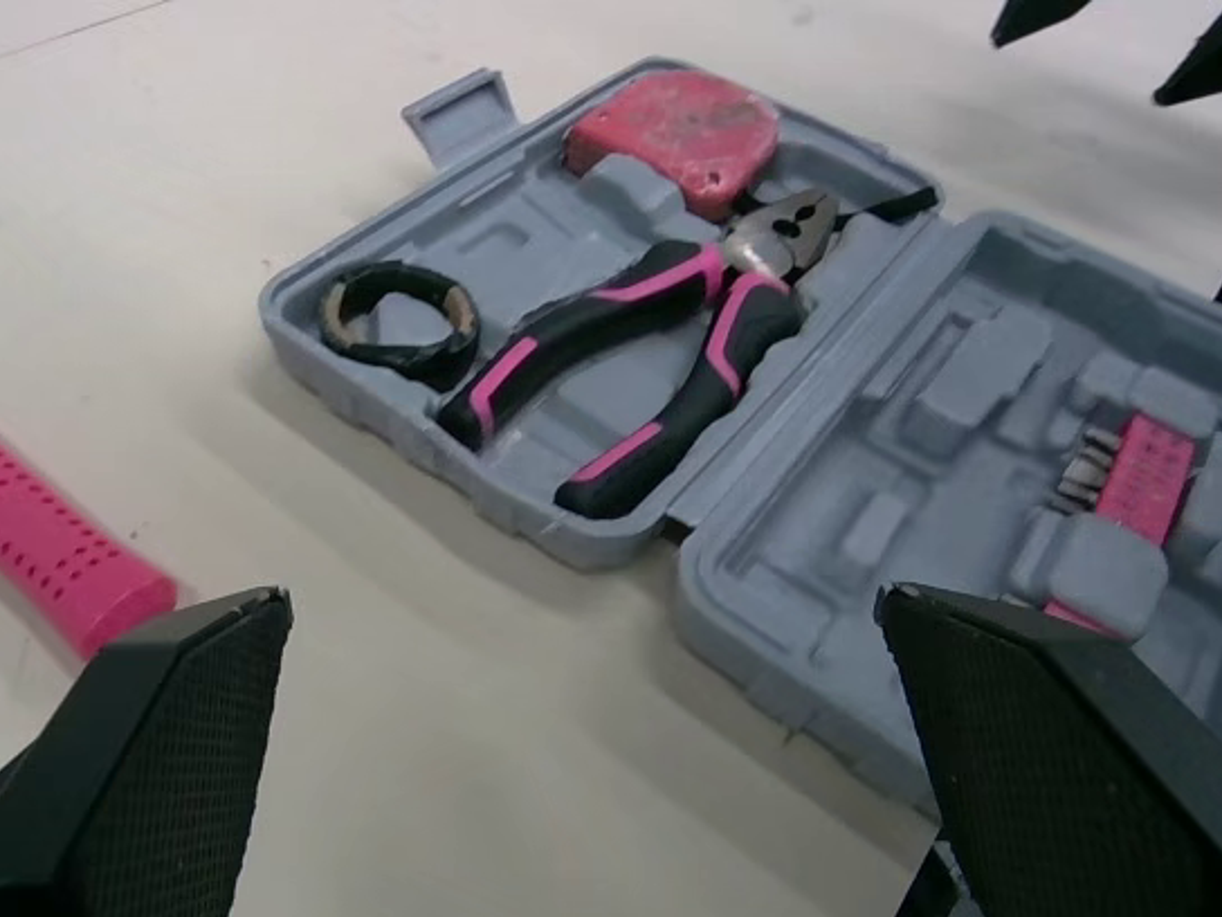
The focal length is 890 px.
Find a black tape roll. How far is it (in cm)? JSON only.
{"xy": [439, 365], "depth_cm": 22.9}
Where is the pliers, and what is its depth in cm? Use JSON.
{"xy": [749, 270], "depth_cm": 25.9}
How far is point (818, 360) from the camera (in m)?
0.240
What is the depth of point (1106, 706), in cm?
6.6
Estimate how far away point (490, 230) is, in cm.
27.7
